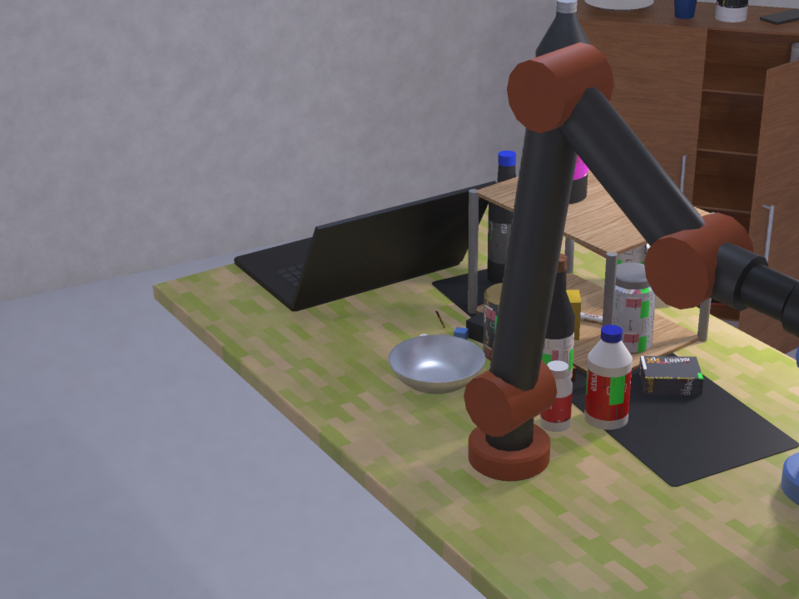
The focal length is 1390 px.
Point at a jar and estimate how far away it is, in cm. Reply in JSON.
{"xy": [634, 307], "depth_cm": 211.8}
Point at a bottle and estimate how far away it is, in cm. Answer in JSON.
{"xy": [608, 381], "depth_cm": 194.4}
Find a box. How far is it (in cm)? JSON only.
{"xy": [671, 375], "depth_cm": 205.6}
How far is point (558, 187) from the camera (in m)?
1.665
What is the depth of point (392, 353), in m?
2.107
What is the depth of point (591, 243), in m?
2.029
